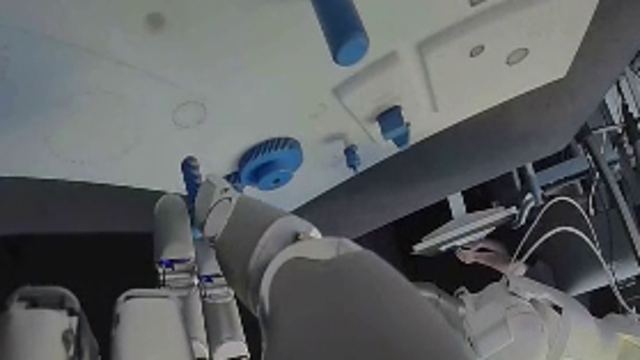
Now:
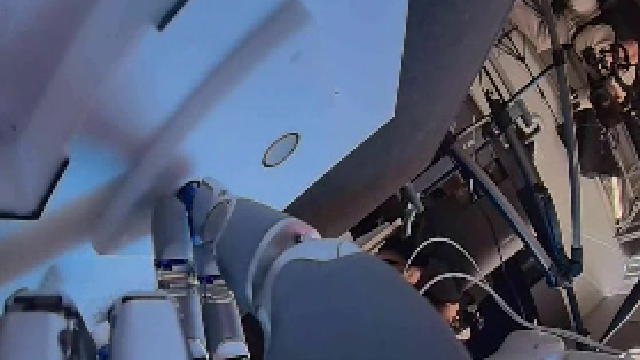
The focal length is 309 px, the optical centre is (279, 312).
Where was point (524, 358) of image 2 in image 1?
[620, 330]
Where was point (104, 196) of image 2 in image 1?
[450, 25]
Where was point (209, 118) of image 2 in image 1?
[509, 17]
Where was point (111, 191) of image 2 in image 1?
[454, 25]
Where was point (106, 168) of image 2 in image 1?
[464, 11]
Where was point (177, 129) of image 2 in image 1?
[497, 13]
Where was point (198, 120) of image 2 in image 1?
[507, 15]
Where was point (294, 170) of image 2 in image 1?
[508, 80]
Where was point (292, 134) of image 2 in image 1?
[523, 52]
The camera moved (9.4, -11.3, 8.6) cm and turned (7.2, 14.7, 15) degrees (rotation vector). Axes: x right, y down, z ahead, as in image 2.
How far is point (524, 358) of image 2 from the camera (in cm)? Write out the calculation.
In image 1: (620, 330)
Lens distortion: too large to triangulate
Depth ≈ 36.9 cm
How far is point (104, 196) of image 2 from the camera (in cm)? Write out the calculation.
In image 1: (450, 25)
Lens distortion: too large to triangulate
Depth ≈ 10.3 cm
